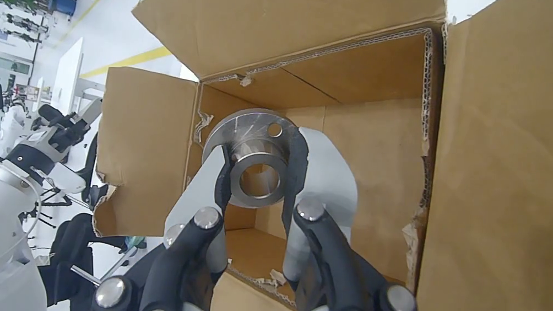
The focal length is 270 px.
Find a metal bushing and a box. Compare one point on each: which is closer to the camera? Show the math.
Metal bushing: at (255, 138), depth ≈ 13.2 cm
Box: at (312, 11), depth ≈ 20.6 cm
Comparison: 13.2 < 20.6
Closer: metal bushing
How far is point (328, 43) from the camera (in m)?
0.23
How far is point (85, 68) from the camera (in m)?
4.06
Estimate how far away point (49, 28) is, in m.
5.35
